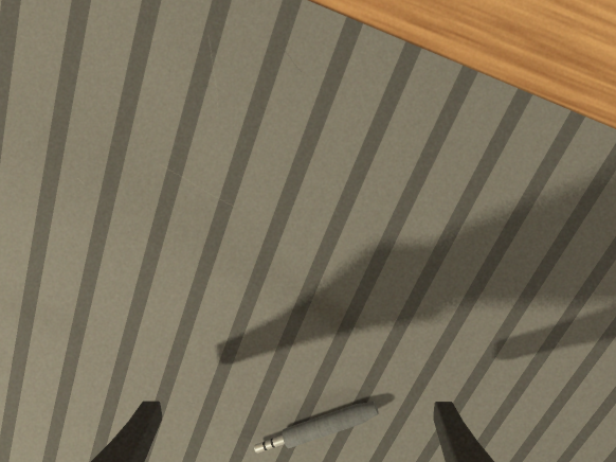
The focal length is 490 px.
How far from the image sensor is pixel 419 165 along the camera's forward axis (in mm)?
155

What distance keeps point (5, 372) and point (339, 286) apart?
0.440 feet

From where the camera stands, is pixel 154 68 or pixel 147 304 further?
pixel 147 304

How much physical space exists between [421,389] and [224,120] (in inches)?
4.96

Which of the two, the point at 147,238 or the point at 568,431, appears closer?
the point at 147,238

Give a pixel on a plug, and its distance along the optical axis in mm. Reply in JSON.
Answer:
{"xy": [322, 426], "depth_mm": 190}

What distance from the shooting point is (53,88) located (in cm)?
14.8

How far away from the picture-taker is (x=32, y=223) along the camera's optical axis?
0.541ft

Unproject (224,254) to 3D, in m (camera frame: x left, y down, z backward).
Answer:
(0.029, 0.008, -0.169)

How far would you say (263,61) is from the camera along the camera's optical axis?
14.4cm

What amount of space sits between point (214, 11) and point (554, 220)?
126 mm

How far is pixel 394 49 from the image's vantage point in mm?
142

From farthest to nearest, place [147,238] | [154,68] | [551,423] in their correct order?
[551,423]
[147,238]
[154,68]

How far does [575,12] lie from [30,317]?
0.206 m

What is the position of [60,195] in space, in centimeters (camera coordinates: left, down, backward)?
(8.1, -1.2, -16.1)

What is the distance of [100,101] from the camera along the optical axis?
14.9 centimetres

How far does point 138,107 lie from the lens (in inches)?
5.89

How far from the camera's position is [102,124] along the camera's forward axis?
152 mm
